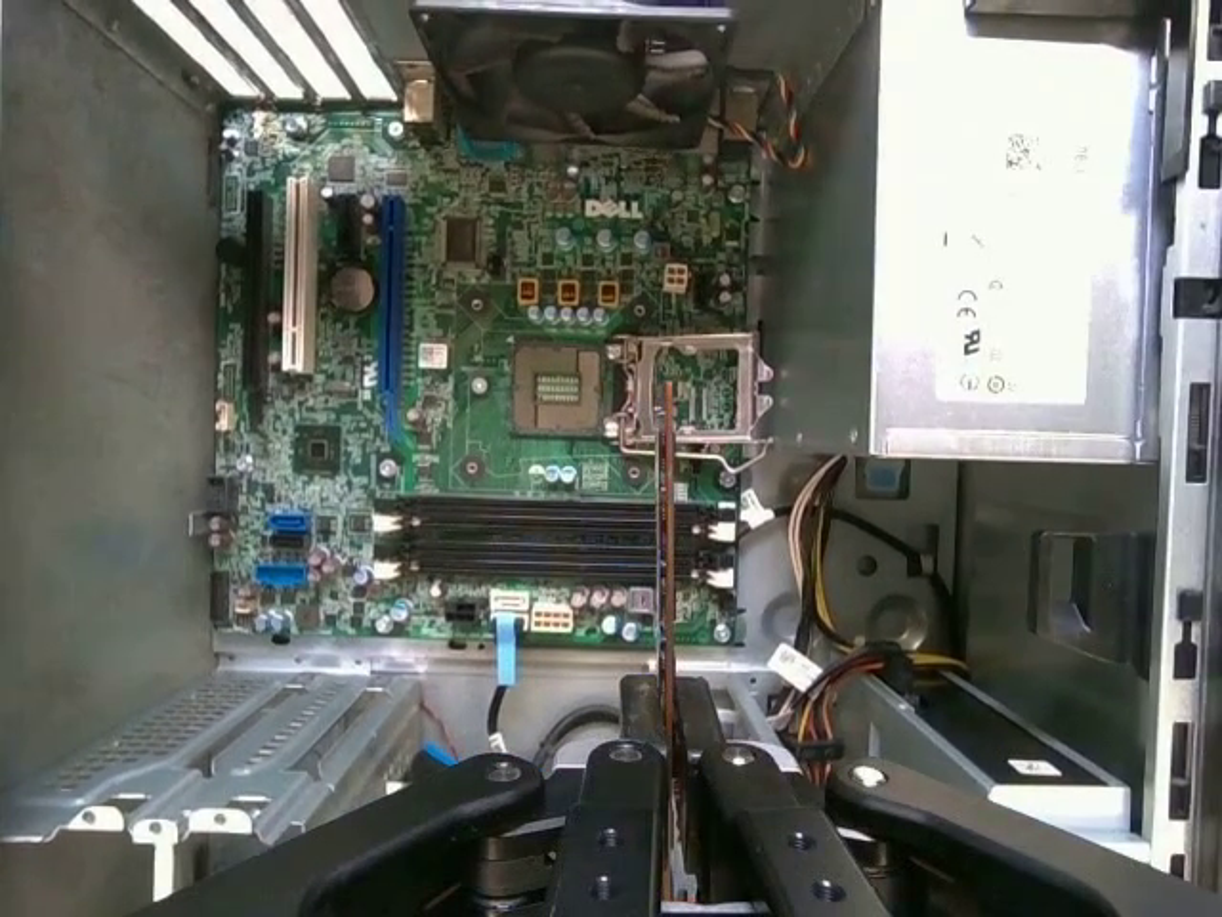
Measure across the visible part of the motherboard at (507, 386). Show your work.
Actual size ≈ 25.1 cm
Endpoints: (218, 367), (765, 403)
Apparent size = √((765 - 218)² + (403 - 367)²) = 548 px
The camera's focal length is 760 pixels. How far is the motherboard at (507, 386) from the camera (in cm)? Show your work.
Distance from the camera = focal length × actual size / apparent size = 760 × 25.1 / 548 = 34.8 cm
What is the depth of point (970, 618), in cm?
34.4
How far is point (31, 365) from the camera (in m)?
0.242
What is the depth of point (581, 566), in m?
0.346
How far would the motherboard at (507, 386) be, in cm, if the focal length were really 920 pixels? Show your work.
Distance from the camera = focal length × actual size / apparent size = 920 × 25.1 / 548 = 42.1 cm
